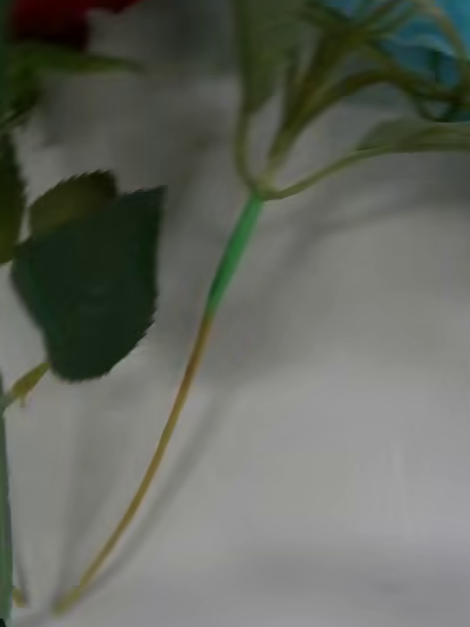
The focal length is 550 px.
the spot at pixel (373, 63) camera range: 142 millimetres
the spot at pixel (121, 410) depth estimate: 174 millimetres
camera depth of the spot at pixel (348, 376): 162 millimetres
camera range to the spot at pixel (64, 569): 191 millimetres
